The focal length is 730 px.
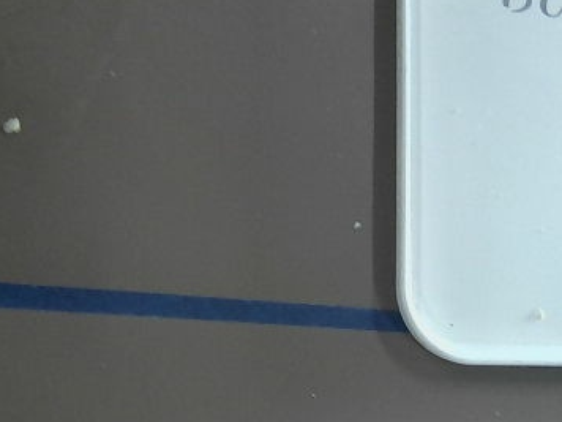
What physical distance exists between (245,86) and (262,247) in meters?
0.072

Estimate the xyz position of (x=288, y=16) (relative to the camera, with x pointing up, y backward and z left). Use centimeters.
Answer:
(8.8, -34.3, -0.4)

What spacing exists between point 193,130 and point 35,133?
6.2cm

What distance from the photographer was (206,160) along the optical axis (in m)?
0.318

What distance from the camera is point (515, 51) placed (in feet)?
1.213

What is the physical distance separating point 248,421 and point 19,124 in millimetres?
149

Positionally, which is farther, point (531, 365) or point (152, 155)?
point (531, 365)

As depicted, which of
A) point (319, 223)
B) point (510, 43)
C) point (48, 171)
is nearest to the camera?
point (48, 171)

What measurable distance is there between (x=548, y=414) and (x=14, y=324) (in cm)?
23.8

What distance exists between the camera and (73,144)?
0.306 m

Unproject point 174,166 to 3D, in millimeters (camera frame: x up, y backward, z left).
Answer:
(18, -314, 44)

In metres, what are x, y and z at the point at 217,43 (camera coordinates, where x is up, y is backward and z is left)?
(0.073, -0.332, 0.027)

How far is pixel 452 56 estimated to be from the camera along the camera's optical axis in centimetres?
35.9

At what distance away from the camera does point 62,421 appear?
28.0 centimetres

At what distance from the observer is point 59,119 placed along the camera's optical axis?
307mm

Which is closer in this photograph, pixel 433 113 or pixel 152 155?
pixel 152 155

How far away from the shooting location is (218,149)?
1.052 feet

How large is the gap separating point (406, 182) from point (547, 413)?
0.128 metres

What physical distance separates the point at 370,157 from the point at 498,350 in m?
0.107

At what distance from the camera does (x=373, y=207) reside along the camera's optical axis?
0.333 meters

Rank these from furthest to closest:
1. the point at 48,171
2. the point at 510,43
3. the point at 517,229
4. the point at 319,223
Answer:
1. the point at 510,43
2. the point at 517,229
3. the point at 319,223
4. the point at 48,171

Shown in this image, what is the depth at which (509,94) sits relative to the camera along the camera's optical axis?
36.3 centimetres
